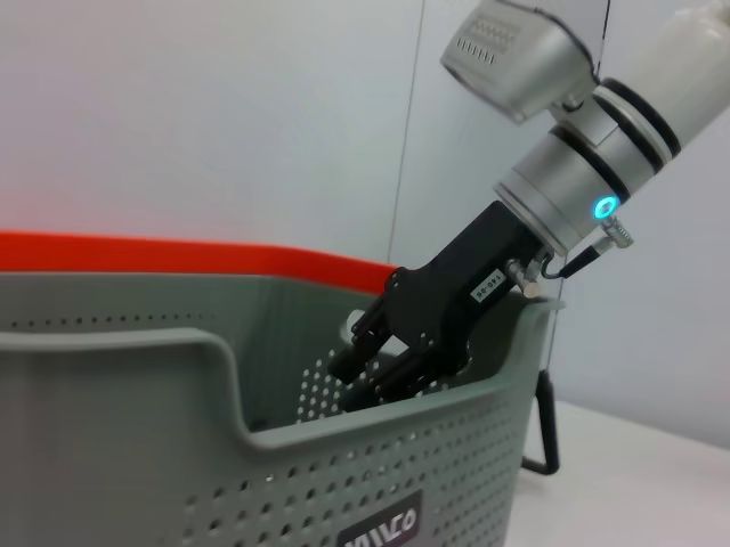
distance camera to the spot at pixel column 576, row 386 (centimetres)	100.6
d_depth(the spot at pixel column 718, row 479, the spot at pixel column 108, row 251) (centimetres)	28.0
range to the spot at pixel column 87, row 368 (centimetres)	17.2
closest to lens, the spot at pixel column 345, row 484 or the spot at pixel column 22, row 250	spot at pixel column 345, row 484
viewer distance to the spot at pixel column 472, row 523 (centimetres)	36.1
straight-line distance the spot at pixel column 87, row 368 to the spot at pixel column 718, row 479 (centimetres)	73.6
real distance the spot at pixel column 108, row 251 to the spot at pixel column 345, row 484 (centimetres)	26.1
